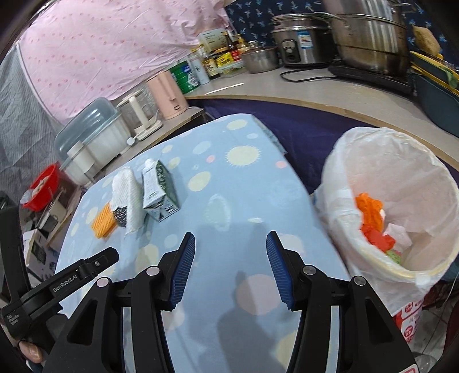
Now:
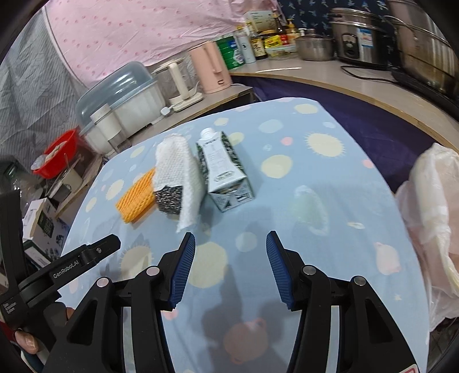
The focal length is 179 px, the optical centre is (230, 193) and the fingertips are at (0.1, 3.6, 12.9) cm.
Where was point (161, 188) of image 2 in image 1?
[115, 209]
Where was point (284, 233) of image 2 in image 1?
[197, 232]
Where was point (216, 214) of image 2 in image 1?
[155, 224]
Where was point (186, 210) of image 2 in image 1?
[128, 222]
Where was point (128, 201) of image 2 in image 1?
[99, 222]
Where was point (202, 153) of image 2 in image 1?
[143, 179]
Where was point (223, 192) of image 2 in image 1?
[154, 207]
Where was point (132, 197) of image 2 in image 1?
[102, 219]
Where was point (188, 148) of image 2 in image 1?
[132, 178]
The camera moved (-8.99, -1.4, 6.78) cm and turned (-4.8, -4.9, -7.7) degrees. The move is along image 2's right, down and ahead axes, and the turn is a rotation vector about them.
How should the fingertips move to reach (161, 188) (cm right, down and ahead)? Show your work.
Same point in image 1: (115, 209)
Lens distortion: too large to triangulate
Depth by eye: about 20.6 cm
Right of the camera: about -8.5 cm
Down from the camera: about -0.6 cm
From the fingertips = (right, down, depth) - fingertips = (-8.5, -0.6, 20.6) - (0.1, 3.6, 12.9) = (-8.6, -4.2, 7.7) cm
Between the fingers? no
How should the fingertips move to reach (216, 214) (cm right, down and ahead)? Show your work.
Same point in image 1: (155, 224)
Lens distortion: too large to triangulate
Depth by eye: about 22.5 cm
Right of the camera = (x - centre x) * depth / focal length = (216 - 230) * 22.5 / 179 = -1.8 cm
Down from the camera = (y - centre y) * depth / focal length = (214 - 193) * 22.5 / 179 = 2.6 cm
From the fingertips = (right, down, depth) - fingertips = (-1.8, 2.6, 22.5) - (0.1, 3.6, 12.9) = (-1.9, -1.0, 9.6) cm
Between the fingers? no
